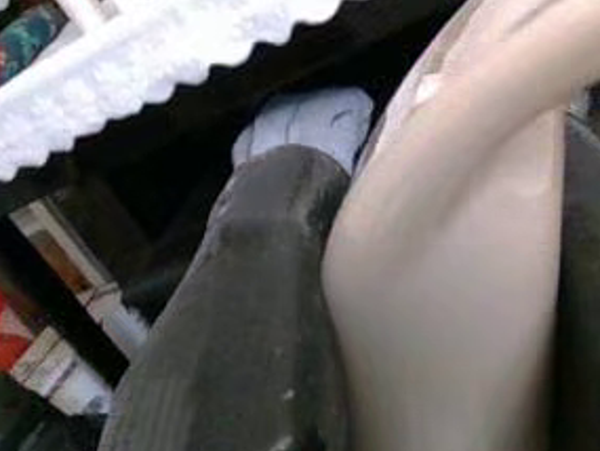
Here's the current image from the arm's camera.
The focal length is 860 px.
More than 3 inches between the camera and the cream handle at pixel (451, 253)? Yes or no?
no
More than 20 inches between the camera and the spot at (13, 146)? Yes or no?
yes
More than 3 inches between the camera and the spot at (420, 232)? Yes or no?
no
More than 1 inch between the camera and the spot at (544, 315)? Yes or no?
yes
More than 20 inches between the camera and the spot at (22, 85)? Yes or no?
yes
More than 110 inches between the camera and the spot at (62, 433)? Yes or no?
no
